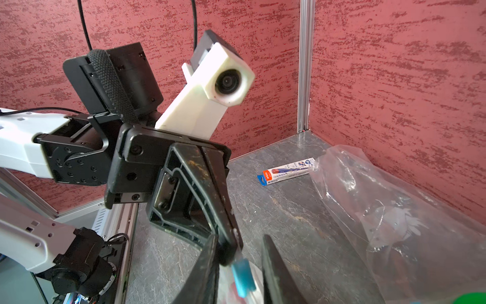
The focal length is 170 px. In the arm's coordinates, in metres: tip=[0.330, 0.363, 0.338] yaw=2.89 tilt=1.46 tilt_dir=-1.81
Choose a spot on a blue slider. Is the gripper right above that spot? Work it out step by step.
Blue slider: at (243, 276)
Spot straight below the gripper: (241, 246)
Error right in the image ≈ 0.000 m
Error up in the image ≈ -0.012 m
Image right, in the arm's axes = (cos(yaw), sin(yaw)) = (cos(2.89), sin(2.89)) = (-0.969, 0.249)
Image up, in the arm's axes = (-sin(yaw), cos(yaw)) = (-0.249, -0.969)
Move = error right × image right + error up × image up = 0.000 × (-0.969, 0.249) + (-0.012) × (-0.249, -0.969) = (0.003, 0.012) m
New position = tip + move = (0.330, 0.363) + (0.003, 0.012) = (0.333, 0.375) m
Length of the move = √(0.003² + 0.012²) = 0.012 m
Lined up (within 0.02 m)? 0.012 < 0.02, so yes
